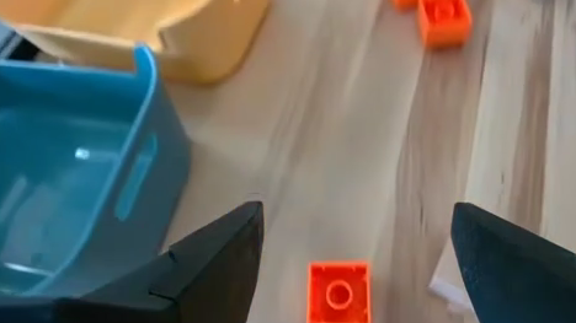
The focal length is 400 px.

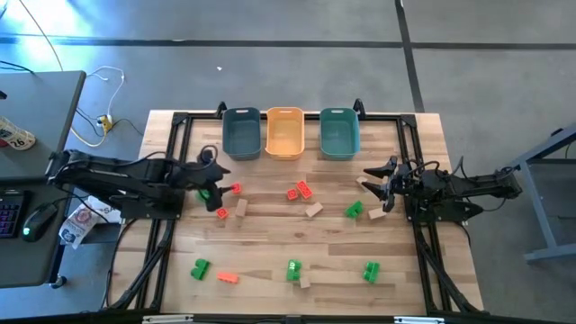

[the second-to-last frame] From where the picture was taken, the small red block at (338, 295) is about 21.4 centimeters away.
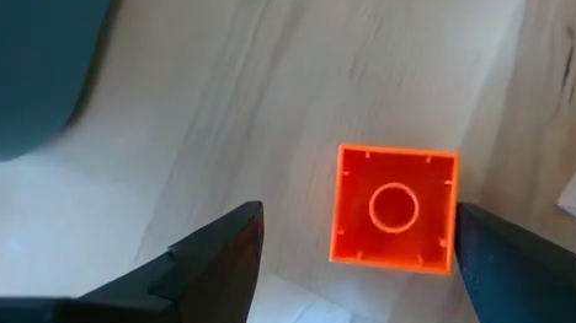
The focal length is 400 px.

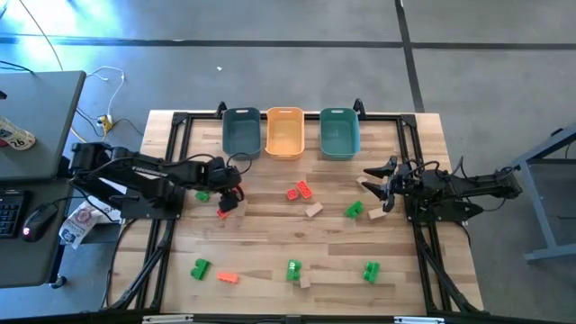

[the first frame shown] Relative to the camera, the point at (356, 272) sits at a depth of 21.6 centimeters.
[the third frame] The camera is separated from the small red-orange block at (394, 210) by 11.5 centimeters.
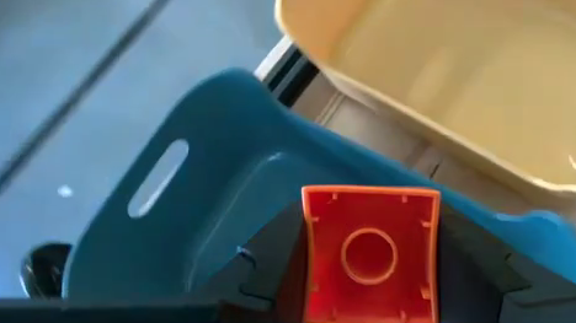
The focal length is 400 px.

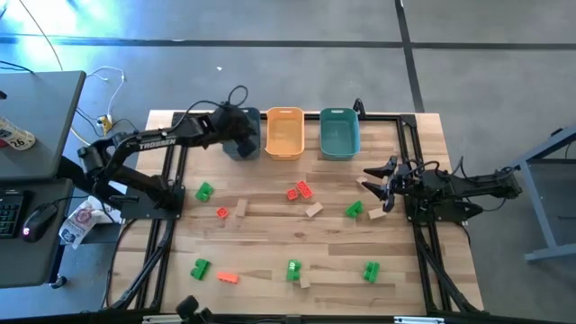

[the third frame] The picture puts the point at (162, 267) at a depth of 7.1 centimeters.
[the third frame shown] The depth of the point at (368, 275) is 12.6 centimeters.
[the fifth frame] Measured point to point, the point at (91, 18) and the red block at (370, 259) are 180.9 centimeters apart.
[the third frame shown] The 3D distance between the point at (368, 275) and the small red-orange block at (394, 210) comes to 2.5 centimeters.
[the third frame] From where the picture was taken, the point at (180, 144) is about 14.5 centimeters away.
